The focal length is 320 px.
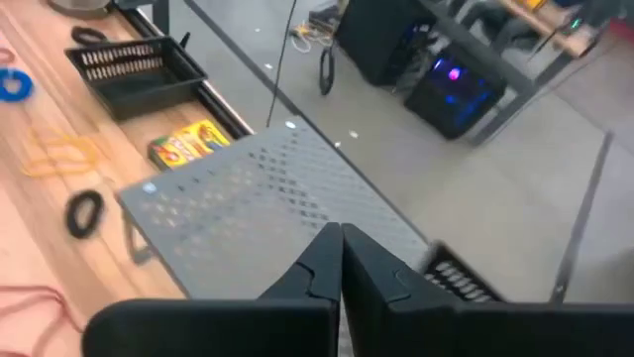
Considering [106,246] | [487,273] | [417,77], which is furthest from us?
[417,77]

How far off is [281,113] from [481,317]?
1.861 metres

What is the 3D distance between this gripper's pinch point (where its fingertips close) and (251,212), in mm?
191

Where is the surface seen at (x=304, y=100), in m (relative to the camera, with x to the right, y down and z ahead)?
(-0.067, -0.498, 1.978)

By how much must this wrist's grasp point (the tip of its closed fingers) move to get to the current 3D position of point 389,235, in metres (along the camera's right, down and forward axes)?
(0.066, 0.037, 0.221)

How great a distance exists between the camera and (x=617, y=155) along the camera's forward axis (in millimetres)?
3246

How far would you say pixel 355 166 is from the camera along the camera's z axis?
1.793 m

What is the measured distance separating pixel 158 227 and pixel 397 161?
1.823 meters

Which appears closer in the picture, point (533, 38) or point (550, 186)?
point (533, 38)

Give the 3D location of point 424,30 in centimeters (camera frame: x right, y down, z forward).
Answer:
(75.7, -104.9, 221.1)

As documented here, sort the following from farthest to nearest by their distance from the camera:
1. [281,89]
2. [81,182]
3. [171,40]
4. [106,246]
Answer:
[281,89] → [171,40] → [81,182] → [106,246]

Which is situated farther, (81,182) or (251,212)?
(81,182)

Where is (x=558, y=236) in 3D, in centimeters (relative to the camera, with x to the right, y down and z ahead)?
(159.7, 36.1, 208.7)

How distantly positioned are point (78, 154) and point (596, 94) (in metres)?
5.473

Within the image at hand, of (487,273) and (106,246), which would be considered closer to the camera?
(106,246)

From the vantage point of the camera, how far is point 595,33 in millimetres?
2044

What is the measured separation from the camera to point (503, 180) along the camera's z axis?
7.371 feet

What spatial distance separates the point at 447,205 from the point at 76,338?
1.863m

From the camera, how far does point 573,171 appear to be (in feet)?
8.878

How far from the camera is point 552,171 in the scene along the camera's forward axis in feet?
8.455

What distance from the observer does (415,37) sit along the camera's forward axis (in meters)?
2.216

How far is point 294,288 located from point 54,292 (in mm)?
367

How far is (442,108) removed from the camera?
227.1 centimetres

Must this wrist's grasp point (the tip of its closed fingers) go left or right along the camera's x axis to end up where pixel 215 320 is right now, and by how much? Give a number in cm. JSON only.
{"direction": "left", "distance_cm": 2.2}

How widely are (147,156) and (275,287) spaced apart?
1.438ft

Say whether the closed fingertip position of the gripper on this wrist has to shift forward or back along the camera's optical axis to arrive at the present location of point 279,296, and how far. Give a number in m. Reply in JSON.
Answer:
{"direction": "back", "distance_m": 0.050}

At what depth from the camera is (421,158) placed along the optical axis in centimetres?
206.3
